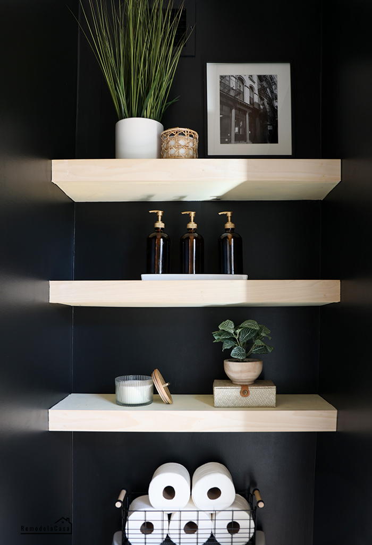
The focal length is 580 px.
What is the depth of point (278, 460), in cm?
179.8
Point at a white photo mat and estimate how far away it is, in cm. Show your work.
Location: (281, 108)
Edge pixels: (242, 62), (256, 154)
Apparent size = √((256 − 242)² + (154 − 62)²) = 93 px
Real size ≈ 29.3 cm
Distance from the camera = focal length × real size ÷ apparent size = 580 × 29.3 ÷ 93 = 182.7 cm
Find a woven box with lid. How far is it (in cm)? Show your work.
Location: (244, 394)
Edge pixels: (213, 394), (276, 394)
Apparent size = 276 − 213 = 63 px
Real size ≈ 17.7 cm
Distance from the camera = focal length × real size ÷ apparent size = 580 × 17.7 ÷ 63 = 163.0 cm
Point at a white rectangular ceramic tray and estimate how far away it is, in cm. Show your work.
Location: (194, 276)
Edge pixels: (141, 277), (247, 276)
Apparent size = √((247 − 141)² + (277 − 276)²) = 106 px
Real size ≈ 30.4 cm
Distance from the camera = focal length × real size ÷ apparent size = 580 × 30.4 ÷ 106 = 166.3 cm
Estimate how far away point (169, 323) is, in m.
1.826
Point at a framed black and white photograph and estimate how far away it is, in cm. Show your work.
Location: (248, 108)
Edge pixels: (243, 62), (254, 154)
Apparent size = √((254 − 243)² + (154 − 62)²) = 93 px
Real size ≈ 29.1 cm
Distance from the camera = focal length × real size ÷ apparent size = 580 × 29.1 ÷ 93 = 181.5 cm
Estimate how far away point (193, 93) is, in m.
1.847
